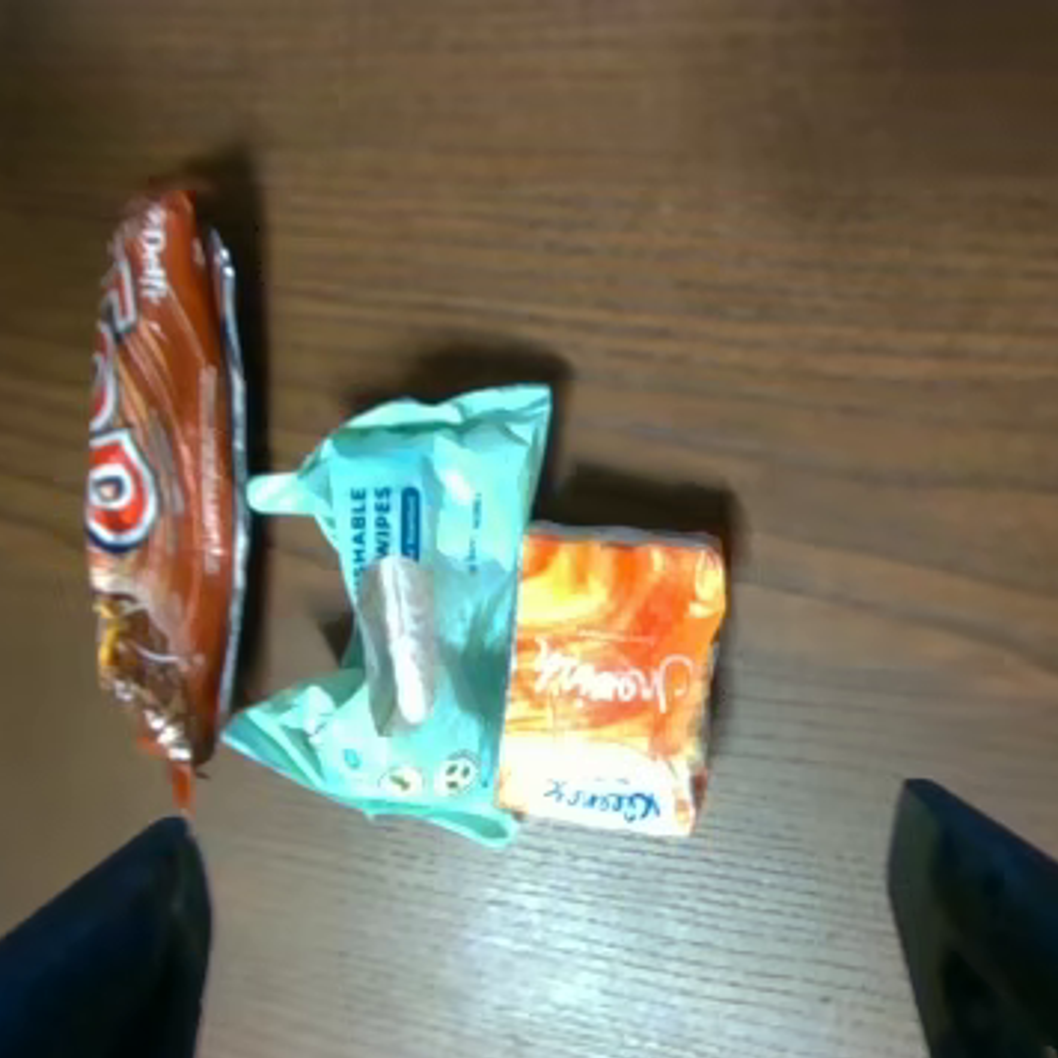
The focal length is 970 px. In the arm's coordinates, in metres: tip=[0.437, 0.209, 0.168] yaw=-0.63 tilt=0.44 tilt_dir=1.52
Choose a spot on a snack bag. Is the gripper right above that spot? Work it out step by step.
Snack bag: at (625, 589)
Going straight down, the gripper lands at: (670, 639)
Offset right in the picture ≈ -0.010 m
Offset up in the picture ≈ 0.012 m
Picture right, in the arm's axes = (cos(yaw), sin(yaw)) = (cos(-0.63), sin(-0.63)) = (0.808, -0.589)
Picture up, in the arm's axes = (-sin(yaw), cos(yaw)) = (0.589, 0.808)
Move = offset right * picture right + offset up * picture up = -0.010 * (0.808, -0.589) + 0.012 * (0.589, 0.808) = (-0.001, 0.016) m
Target = tip + move = (0.437, 0.209) + (-0.001, 0.016) = (0.436, 0.225) m
Distance to move = sqrt((-0.001)^2 + 0.016^2) = 0.016 m
Lined up (within 0.02 m)? 0.016 < 0.02, so yes
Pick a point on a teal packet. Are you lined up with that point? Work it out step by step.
Teal packet: at (414, 488)
Going straight down, the gripper lands at: (670, 639)
Offset right in the picture ≈ -0.061 m
Offset up in the picture ≈ 0.036 m
Picture right, in the arm's axes = (cos(yaw), sin(yaw)) = (cos(-0.63), sin(-0.63)) = (0.808, -0.589)
Picture up, in the arm's axes = (-sin(yaw), cos(yaw)) = (0.589, 0.808)
Move = offset right * picture right + offset up * picture up = -0.061 * (0.808, -0.589) + 0.036 * (0.589, 0.808) = (-0.028, 0.065) m
Target = tip + move = (0.437, 0.209) + (-0.028, 0.065) = (0.409, 0.274) m
Distance to move = sqrt((-0.028)^2 + 0.065^2) = 0.071 m
Lined up (within 0.02 m)? 0.071 >= 0.02, so no
